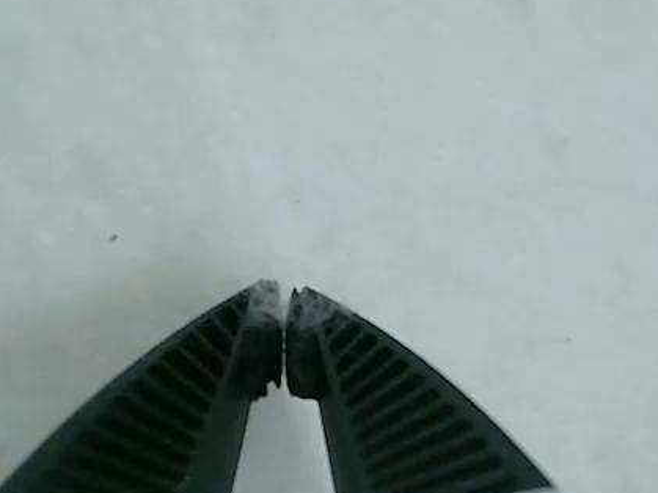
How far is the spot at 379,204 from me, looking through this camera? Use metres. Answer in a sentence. The spot at 379,204 sits 0.165 m from the camera.
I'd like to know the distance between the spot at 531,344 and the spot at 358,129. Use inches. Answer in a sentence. In the real scene, the spot at 531,344 and the spot at 358,129 are separated by 2.6 in, point to point.
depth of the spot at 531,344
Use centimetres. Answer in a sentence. The spot at 531,344 appears at a camera distance of 17.1 cm.
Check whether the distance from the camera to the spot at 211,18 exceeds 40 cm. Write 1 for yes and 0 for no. 0
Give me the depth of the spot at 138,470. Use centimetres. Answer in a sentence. The spot at 138,470 is at a depth of 9.2 cm.
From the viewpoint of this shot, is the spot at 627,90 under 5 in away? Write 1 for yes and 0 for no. 0
